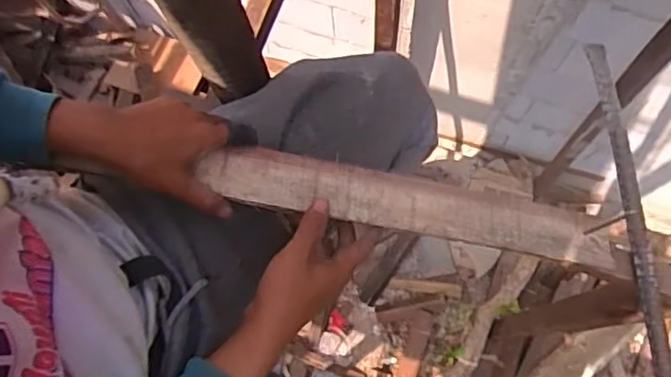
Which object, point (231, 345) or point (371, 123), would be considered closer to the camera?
point (231, 345)

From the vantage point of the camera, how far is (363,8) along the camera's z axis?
1832 mm

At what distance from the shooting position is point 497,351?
7.408 ft

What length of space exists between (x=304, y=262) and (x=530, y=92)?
5.573ft

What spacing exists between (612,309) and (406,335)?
1379 millimetres

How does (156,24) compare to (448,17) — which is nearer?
(448,17)

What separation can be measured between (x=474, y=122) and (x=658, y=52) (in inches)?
42.87

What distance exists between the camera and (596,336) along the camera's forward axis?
216.0cm

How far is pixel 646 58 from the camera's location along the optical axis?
1.326 metres

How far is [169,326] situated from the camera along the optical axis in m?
0.518

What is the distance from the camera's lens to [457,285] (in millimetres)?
2350

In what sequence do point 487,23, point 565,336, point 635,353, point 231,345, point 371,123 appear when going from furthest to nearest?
point 635,353, point 565,336, point 487,23, point 371,123, point 231,345

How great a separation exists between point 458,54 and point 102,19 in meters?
1.434

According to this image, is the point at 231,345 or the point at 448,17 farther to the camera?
the point at 448,17

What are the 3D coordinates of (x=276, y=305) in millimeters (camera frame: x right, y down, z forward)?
(-48, 95, 482)

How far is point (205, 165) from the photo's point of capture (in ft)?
1.790

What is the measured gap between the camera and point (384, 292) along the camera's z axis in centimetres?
237.7

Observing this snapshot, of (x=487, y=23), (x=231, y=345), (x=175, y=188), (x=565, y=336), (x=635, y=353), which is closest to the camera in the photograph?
(x=231, y=345)

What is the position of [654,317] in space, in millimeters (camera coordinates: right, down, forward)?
(335, 135, 624)

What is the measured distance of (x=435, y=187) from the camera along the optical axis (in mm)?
600

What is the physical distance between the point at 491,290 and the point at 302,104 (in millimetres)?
1897

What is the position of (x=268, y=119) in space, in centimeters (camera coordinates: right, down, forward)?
(-7.0, -7.2, 61.6)

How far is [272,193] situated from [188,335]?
0.148 metres
